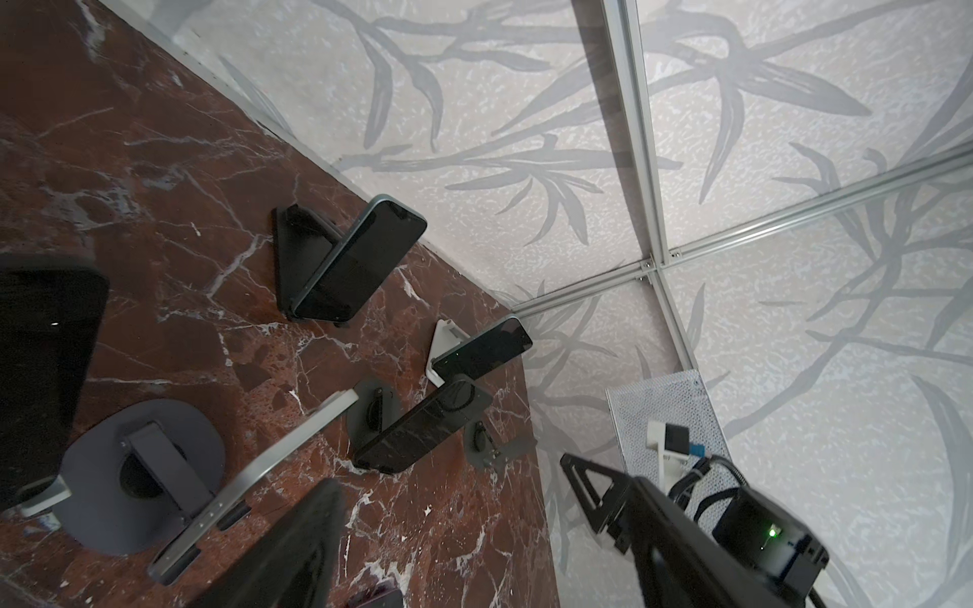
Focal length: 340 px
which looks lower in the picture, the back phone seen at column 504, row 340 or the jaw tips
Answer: the jaw tips
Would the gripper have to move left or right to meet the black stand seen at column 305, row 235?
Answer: left
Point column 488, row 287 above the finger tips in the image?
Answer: yes
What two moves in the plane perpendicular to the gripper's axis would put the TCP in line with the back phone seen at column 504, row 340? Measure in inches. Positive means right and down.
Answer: (1.4, 7.2)
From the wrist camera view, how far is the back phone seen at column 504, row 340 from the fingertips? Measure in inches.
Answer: 16.1
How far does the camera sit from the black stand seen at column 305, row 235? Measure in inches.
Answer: 15.3
